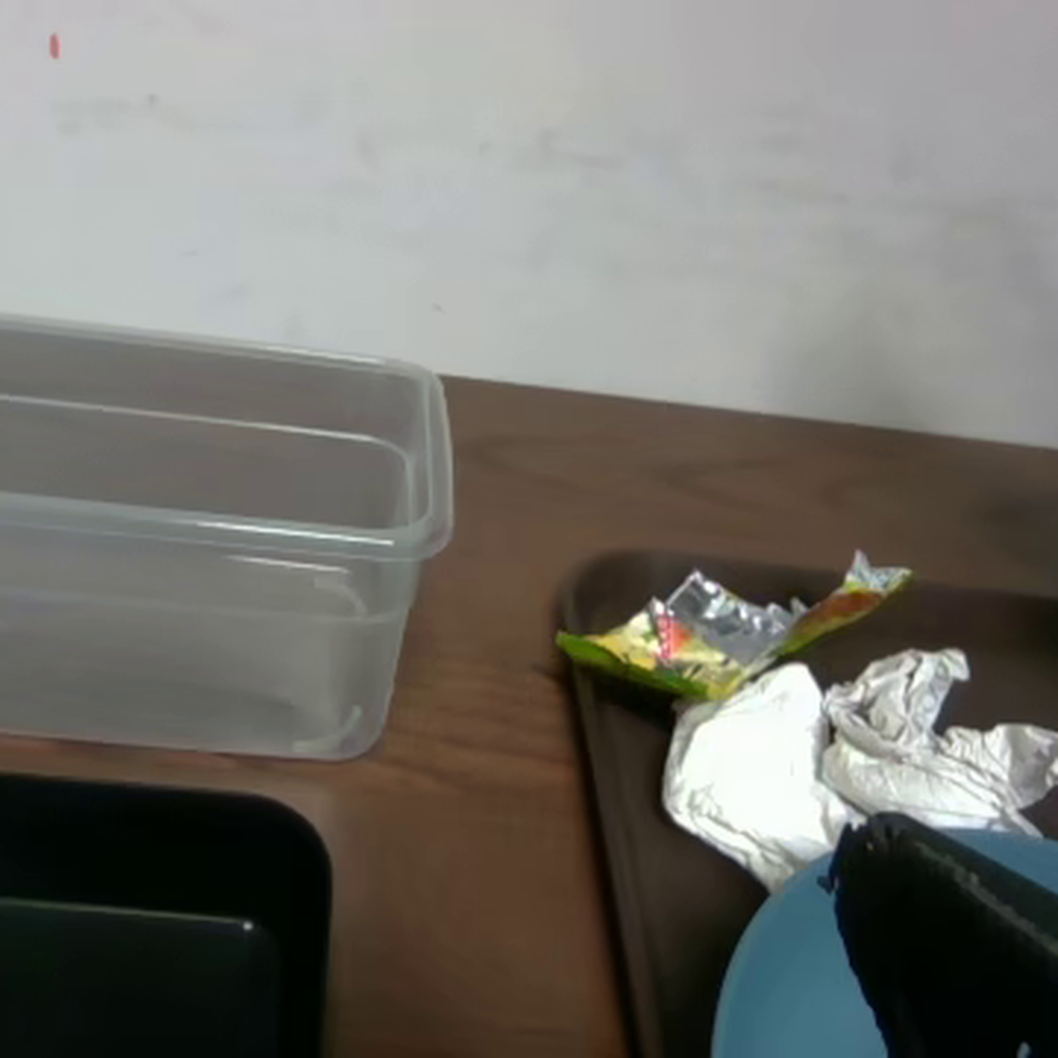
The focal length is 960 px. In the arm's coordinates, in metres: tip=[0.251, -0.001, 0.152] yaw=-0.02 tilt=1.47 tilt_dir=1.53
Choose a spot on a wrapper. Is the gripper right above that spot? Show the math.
Wrapper: pixel (709, 624)
Spot straight below the gripper: below the image
Gap right in the image ≈ 0.150 m
Gap up in the image ≈ 0.245 m
Image right, in the arm's axes = (cos(yaw), sin(yaw)) = (cos(-0.02), sin(-0.02)) = (1.000, -0.020)
Image up, in the arm's axes = (-sin(yaw), cos(yaw)) = (0.020, 1.000)
Move = gap right × image right + gap up × image up = 0.150 × (1.000, -0.020) + 0.245 × (0.020, 1.000) = (0.155, 0.242) m
New position = tip + move = (0.251, -0.001) + (0.155, 0.242) = (0.406, 0.241) m
Length of the move = √(0.155² + 0.242²) = 0.287 m
Lined up (within 0.02 m)? 0.287 ≥ 0.02, so no
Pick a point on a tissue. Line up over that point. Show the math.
Tissue: pixel (827, 756)
Spot straight below the gripper: below the image
Gap right in the image ≈ 0.168 m
Gap up in the image ≈ 0.168 m
Image right, in the arm's axes = (cos(yaw), sin(yaw)) = (cos(-0.02), sin(-0.02)) = (1.000, -0.020)
Image up, in the arm's axes = (-sin(yaw), cos(yaw)) = (0.020, 1.000)
Move = gap right × image right + gap up × image up = 0.168 × (1.000, -0.020) + 0.168 × (0.020, 1.000) = (0.171, 0.165) m
New position = tip + move = (0.251, -0.001) + (0.171, 0.165) = (0.422, 0.164) m
Length of the move = √(0.171² + 0.165²) = 0.238 m
Already lined up (within 0.02 m)? 0.238 ≥ 0.02, so no
